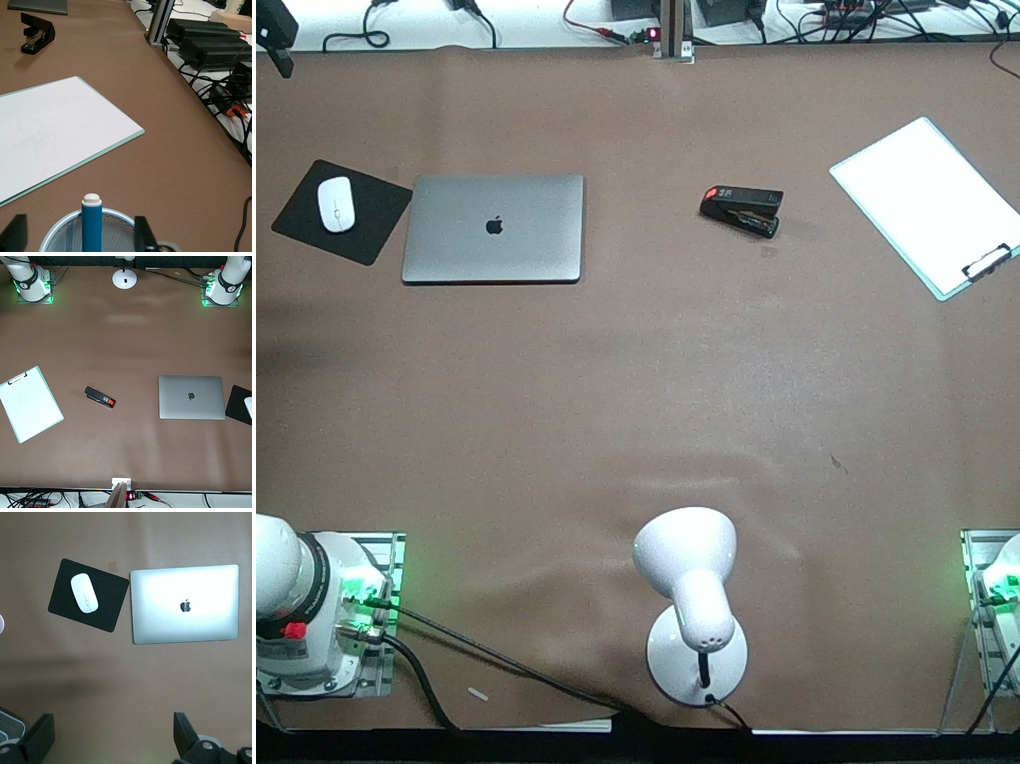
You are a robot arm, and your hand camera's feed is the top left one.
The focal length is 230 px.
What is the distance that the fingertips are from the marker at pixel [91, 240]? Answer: approx. 1.7 centimeters
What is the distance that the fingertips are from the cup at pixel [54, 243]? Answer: approx. 3.5 centimeters
